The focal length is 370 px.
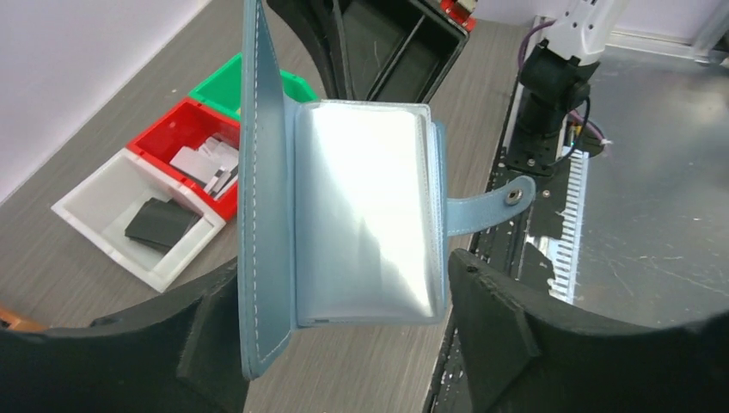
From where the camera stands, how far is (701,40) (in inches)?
26.48

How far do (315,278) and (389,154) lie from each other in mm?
61

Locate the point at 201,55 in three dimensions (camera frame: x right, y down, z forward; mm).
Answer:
(-331, -312, 751)

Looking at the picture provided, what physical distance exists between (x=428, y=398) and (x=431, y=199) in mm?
332

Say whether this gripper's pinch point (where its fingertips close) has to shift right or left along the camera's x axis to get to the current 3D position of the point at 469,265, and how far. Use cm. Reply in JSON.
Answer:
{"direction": "right", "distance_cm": 3.6}

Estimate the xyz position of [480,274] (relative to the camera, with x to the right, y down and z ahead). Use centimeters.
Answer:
(3.4, 1.9, 10.9)

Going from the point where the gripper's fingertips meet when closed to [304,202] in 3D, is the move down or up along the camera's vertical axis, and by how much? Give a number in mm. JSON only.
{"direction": "up", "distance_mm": 20}

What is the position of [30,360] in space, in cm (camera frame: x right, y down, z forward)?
(-4.1, 1.9, 4.5)

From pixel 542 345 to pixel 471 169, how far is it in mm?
524

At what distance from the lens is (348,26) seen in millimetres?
173

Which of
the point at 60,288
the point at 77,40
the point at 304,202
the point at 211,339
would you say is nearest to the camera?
the point at 211,339

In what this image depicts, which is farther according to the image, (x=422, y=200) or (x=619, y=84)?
(x=619, y=84)

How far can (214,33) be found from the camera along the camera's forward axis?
786 millimetres

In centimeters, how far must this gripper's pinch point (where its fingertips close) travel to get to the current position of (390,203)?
2.5

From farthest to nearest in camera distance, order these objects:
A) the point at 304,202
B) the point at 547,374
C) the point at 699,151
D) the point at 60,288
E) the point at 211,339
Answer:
the point at 699,151
the point at 60,288
the point at 304,202
the point at 211,339
the point at 547,374

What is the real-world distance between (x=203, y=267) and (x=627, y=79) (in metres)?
0.77

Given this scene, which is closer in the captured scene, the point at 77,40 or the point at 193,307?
the point at 193,307

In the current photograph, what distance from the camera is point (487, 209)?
19.7 centimetres

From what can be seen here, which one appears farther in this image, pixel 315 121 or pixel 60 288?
pixel 60 288

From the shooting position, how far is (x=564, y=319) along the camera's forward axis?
74 mm

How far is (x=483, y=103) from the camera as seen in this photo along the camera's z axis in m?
0.64

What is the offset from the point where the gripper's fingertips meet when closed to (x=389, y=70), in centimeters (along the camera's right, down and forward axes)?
(1.4, -8.3, 2.5)

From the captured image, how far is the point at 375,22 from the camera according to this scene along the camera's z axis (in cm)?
17.7

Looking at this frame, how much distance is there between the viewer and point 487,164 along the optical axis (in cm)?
57.3

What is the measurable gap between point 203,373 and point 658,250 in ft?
1.91

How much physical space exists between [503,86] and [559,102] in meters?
0.17

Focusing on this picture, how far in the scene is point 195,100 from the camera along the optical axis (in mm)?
567
